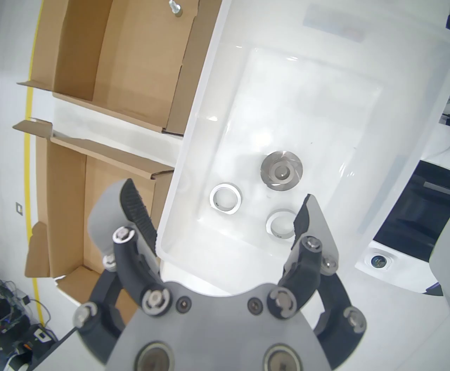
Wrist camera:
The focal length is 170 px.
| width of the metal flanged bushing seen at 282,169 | 0.055 metres. |
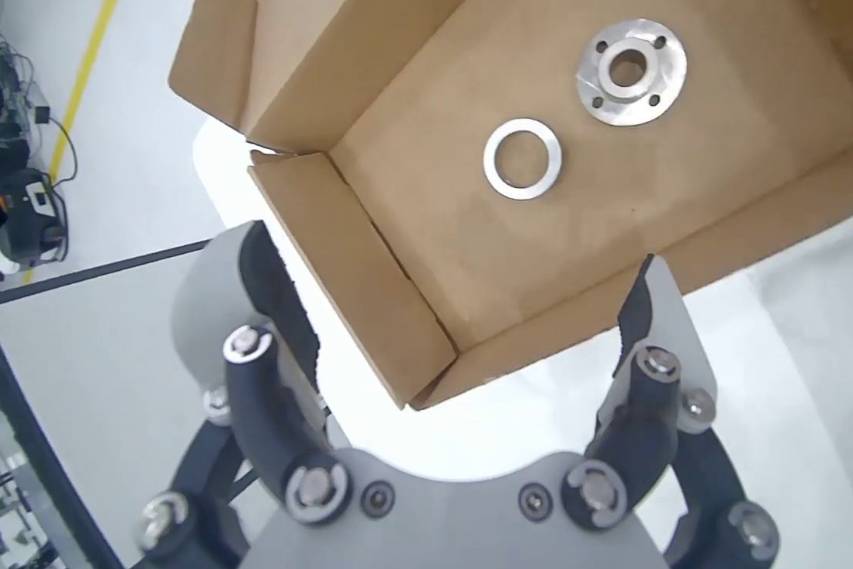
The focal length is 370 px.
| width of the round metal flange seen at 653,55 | 0.056 metres. |
